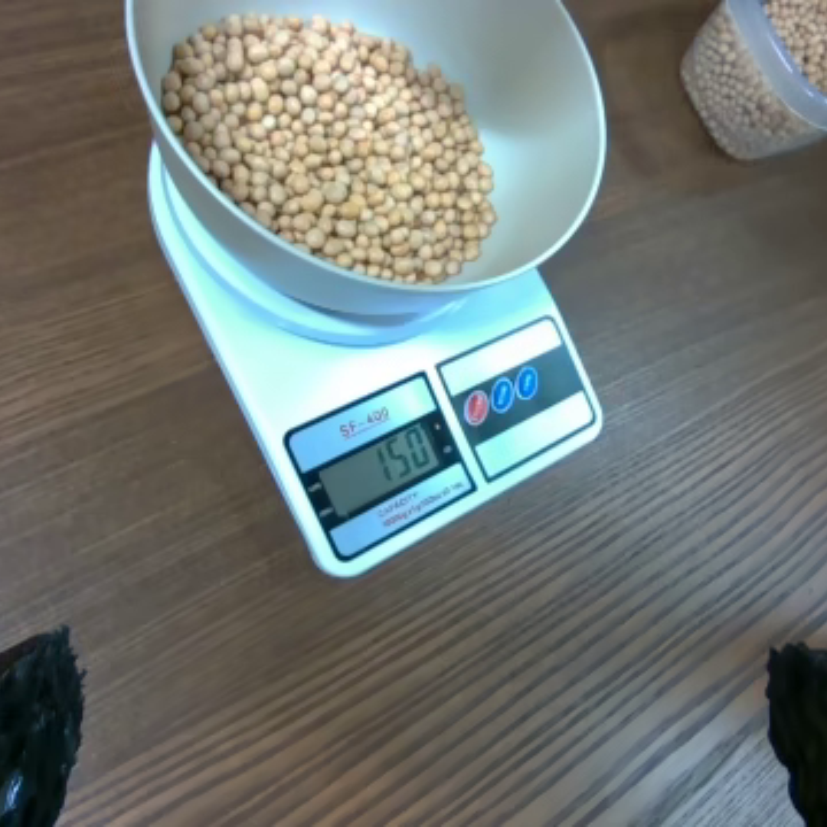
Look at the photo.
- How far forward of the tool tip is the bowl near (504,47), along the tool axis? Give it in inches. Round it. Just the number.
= 11
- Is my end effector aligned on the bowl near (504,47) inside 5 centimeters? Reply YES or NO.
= NO
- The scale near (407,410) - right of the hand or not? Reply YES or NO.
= NO
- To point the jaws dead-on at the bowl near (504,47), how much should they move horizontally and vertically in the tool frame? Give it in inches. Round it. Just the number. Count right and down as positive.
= (1, -3)
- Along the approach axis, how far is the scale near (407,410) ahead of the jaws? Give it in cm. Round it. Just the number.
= 21
